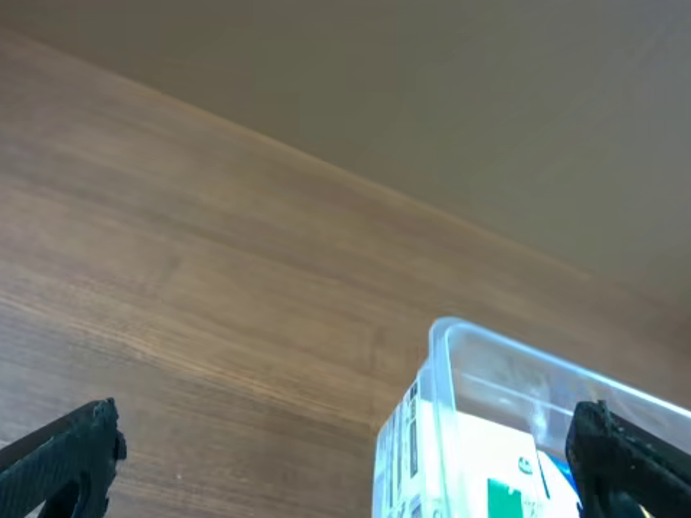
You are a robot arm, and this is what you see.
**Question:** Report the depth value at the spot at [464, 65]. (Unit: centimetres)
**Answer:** 52.1 cm

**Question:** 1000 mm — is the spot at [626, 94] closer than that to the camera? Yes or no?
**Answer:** Yes

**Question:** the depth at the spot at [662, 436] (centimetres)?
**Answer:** 30.4 cm

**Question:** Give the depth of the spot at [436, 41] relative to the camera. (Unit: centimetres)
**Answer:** 50.8 cm

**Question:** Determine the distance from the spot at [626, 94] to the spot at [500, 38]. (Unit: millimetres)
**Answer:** 163 mm

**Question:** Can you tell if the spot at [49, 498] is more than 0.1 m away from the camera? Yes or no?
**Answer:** No

